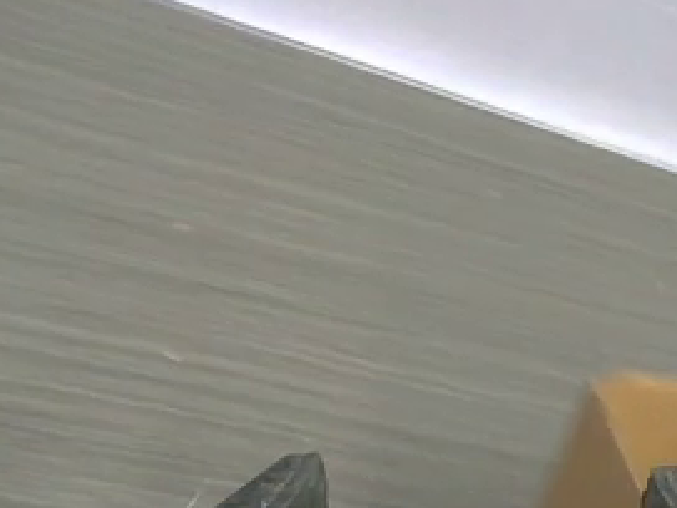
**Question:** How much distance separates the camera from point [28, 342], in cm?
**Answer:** 39.5

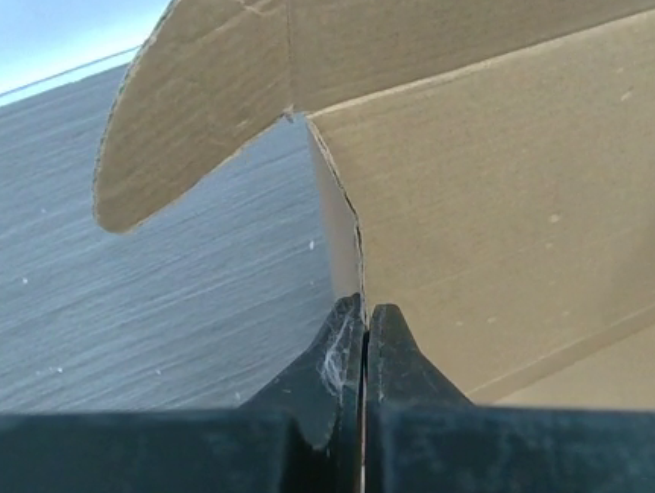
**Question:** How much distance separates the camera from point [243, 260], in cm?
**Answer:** 42.0

